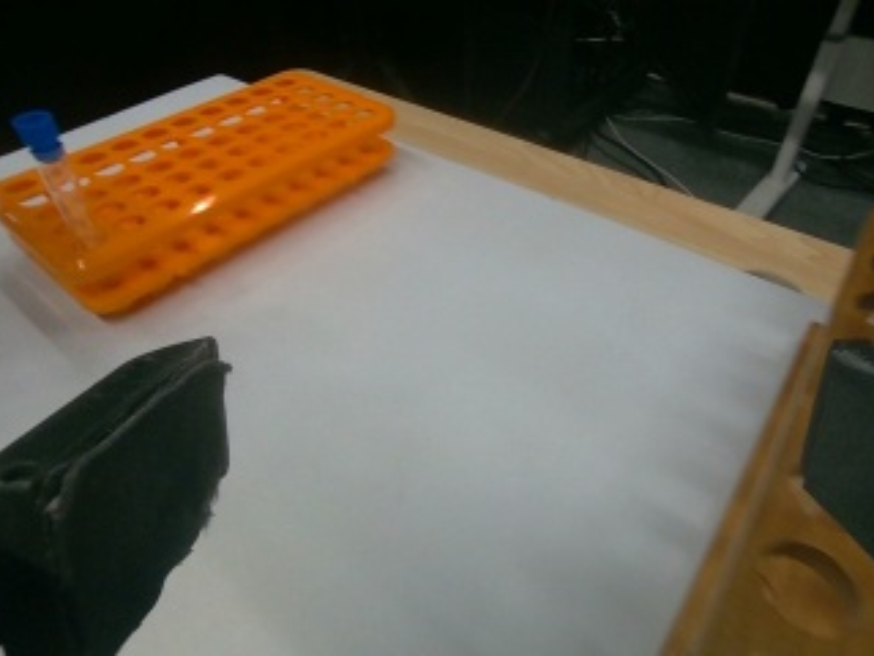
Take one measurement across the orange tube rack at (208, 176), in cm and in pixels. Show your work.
True span ≈ 23.7 cm
Edges: (34, 257), (391, 119)
Span in pixels = √((391 - 34)² + (257 - 119)²) = 383 px
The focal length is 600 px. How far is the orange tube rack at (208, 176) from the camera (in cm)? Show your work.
Depth = focal length × true span / span in pixels = 600 × 23.7 / 383 = 37.1 cm
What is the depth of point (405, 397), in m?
0.297
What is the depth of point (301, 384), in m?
0.304
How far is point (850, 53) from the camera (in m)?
1.346
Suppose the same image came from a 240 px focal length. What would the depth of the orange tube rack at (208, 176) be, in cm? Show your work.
Depth = focal length × true span / span in pixels = 240 × 23.7 / 383 = 14.9 cm
